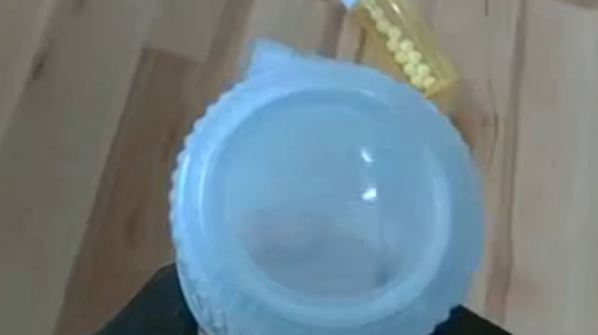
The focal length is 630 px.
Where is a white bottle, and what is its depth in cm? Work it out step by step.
Location: (324, 232)
Edges: (173, 184), (478, 263)
Size in the image = √((478 - 173)² + (263 - 184)²) = 315 px
Actual size ≈ 3.8 cm
Depth = focal length · actual size / size in the image = 630 · 3.8 / 315 = 7.6 cm
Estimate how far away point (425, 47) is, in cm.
29.9
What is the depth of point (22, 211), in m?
0.262
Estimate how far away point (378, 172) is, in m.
0.075
